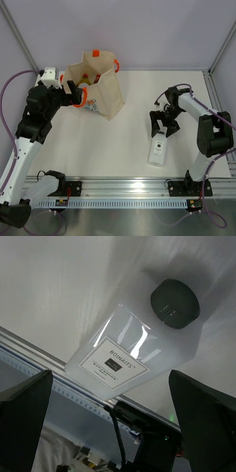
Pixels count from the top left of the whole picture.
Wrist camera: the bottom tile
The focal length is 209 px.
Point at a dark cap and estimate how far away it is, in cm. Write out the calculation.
Pixel: (175, 304)
Opposite edges: (157, 286), (192, 321)
Size in pixels = √((192 − 157)² + (321 − 286)²) = 49 px
Actual size ≈ 3.3 cm
Depth = focal length × actual size ÷ size in pixels = 209 × 3.3 ÷ 49 = 14.1 cm
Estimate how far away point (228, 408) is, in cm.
7.8
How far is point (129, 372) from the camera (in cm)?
19.6
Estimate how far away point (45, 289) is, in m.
0.231
